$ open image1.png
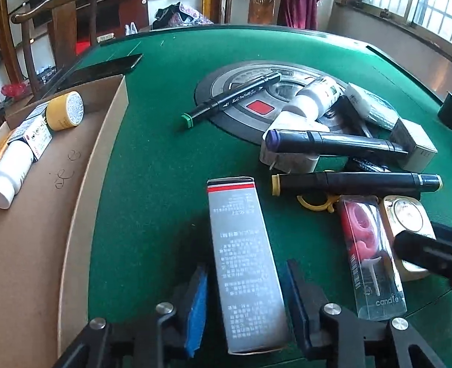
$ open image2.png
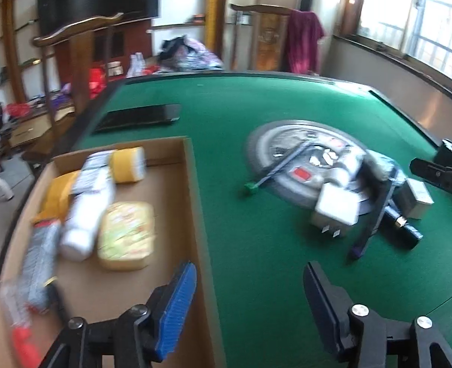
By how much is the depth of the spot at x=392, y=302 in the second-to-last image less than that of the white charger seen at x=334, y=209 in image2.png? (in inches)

4.8 inches

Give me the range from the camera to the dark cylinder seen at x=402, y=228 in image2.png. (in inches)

8.1 inches

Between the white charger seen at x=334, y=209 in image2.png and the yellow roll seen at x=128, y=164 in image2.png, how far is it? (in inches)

8.9 inches

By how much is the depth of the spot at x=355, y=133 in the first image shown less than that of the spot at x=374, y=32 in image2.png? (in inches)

45.3 inches

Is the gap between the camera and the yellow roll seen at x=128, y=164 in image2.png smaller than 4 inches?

no

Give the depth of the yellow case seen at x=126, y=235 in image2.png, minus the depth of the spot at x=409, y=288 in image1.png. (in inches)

3.0 inches

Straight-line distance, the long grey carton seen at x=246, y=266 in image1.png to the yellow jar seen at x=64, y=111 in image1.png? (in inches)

9.2 inches

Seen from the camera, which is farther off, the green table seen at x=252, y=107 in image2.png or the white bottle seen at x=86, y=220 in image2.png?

the green table

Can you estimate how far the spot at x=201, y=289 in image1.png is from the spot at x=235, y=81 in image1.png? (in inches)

9.9 inches

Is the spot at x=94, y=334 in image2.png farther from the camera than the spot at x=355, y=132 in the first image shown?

no

